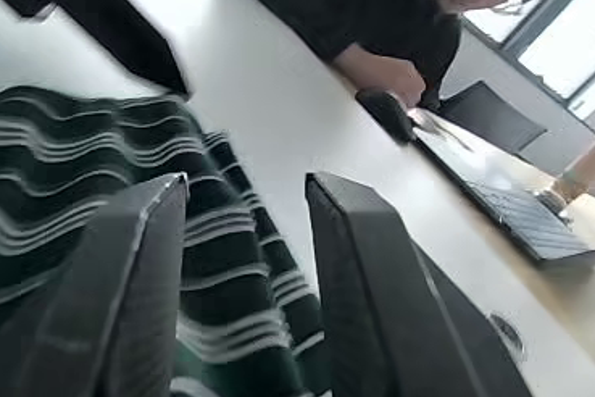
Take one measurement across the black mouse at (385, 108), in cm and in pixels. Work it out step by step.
Actual size ≈ 10.5 cm
Endpoints: (366, 89), (414, 137)
Apparent size = √((414 - 366)² + (137 - 89)²) = 68 px
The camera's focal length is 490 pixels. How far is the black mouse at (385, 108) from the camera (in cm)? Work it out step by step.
Depth = focal length · actual size / apparent size = 490 · 10.5 / 68 = 75.7 cm
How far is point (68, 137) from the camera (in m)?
0.22
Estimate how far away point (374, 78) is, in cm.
85.3
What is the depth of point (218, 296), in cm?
18.5
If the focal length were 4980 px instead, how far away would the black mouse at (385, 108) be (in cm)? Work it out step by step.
Depth = focal length · actual size / apparent size = 4980 · 10.5 / 68 = 769.0 cm
